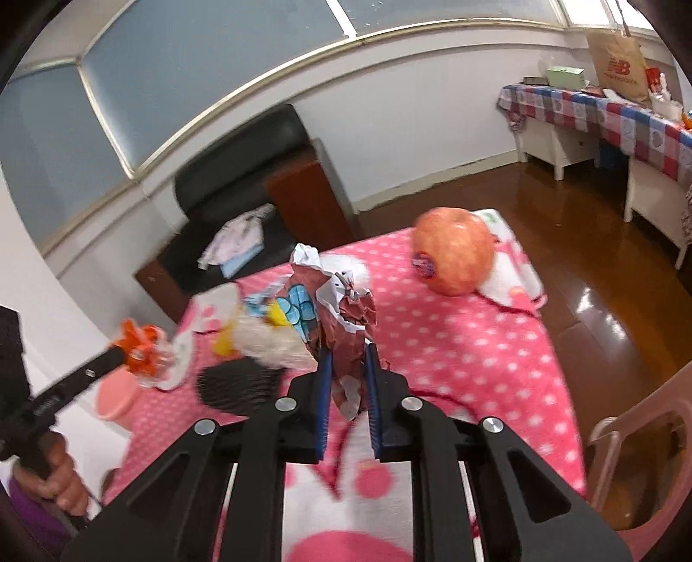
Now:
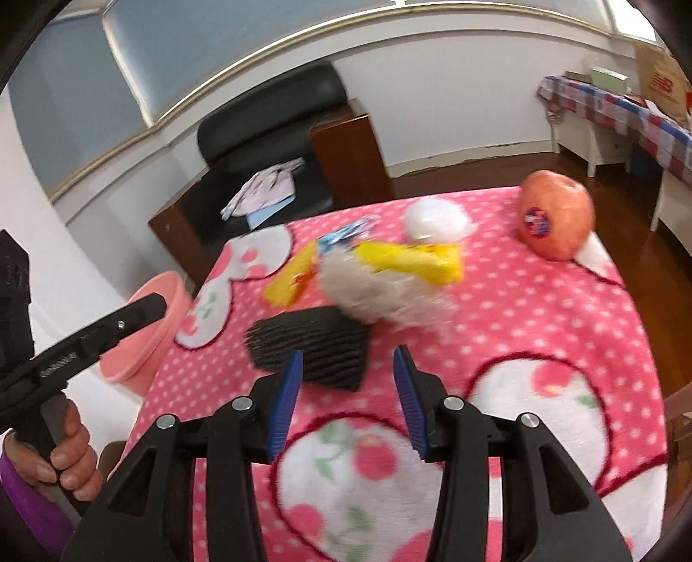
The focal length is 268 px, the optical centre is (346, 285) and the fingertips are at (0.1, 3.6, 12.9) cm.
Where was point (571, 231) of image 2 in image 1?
[459, 267]
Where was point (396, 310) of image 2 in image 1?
[286, 360]
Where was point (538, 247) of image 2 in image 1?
[433, 286]
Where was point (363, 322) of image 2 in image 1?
[271, 368]
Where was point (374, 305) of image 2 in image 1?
[272, 357]
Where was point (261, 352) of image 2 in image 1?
[209, 396]
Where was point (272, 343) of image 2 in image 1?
[215, 388]
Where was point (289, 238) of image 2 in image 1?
[237, 295]
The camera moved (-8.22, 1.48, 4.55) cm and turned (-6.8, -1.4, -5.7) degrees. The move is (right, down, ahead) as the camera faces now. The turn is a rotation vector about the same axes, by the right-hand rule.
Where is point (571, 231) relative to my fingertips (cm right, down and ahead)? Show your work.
Same point in image 1: (459, 267)
Lens distortion: too large to triangulate
Depth ≈ 15.4 cm
Right of the camera ≈ 18.2 cm
Down from the camera ≈ -4.4 cm
Offset = (right, down, depth) - fingertips = (18.2, -4.4, 15.4) - (0.1, 3.6, 12.9) = (18.1, -8.0, 2.5) cm
Is that point where the fingertips would close? no
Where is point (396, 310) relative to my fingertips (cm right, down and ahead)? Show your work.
Same point in image 1: (286, 360)
Lens distortion: small
Corrected for the turn = (286, 360) rotated by (6.8, 1.4, 5.7) degrees = (289, 321)
Shift in x = 289 - 396 = -107 px
Pixels from centre = 289 - 346 = -57 px
Depth = (focal length · move right - pixels from centre · move ahead) / shift = (268 · (-8.22) - (-57) · 4.55) / (-107) = (-2202.96 - (-259.35)) / (-107) = -1943.61 / (-107) = 18.2 cm
Right of the camera = (x - centre x) · depth / focal length = (396 - 346) · 18.2 / 268 = 3.4 cm
Down from the camera = (y - centre y) · depth / focal length = (310 - 285) · 18.2 / 268 = 1.7 cm
Offset = (right, down, depth) - fingertips = (3.4, 1.7, 18.2) - (0.1, 3.6, 12.9) = (3.3, -1.9, 5.3) cm
Is that point where the fingertips would close? no
